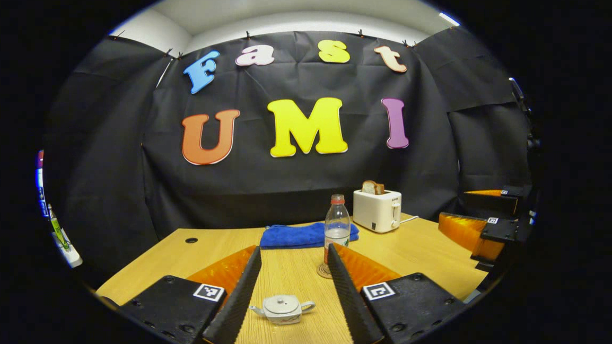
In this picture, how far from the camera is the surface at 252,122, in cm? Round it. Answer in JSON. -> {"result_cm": 70}
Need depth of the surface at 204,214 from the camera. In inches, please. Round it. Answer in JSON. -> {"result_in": 25}
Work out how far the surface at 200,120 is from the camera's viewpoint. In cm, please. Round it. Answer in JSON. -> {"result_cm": 67}
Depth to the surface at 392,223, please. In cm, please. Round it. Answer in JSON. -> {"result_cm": 51}
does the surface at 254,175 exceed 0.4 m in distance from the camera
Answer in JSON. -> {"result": true}
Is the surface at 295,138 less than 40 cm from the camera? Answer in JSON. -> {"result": false}
